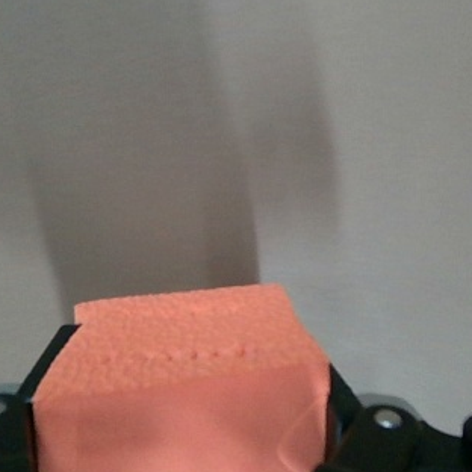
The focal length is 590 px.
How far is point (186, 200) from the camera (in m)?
0.194
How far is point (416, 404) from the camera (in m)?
0.207
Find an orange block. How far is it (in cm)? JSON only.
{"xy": [182, 404], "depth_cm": 11.5}
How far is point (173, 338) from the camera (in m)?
0.135
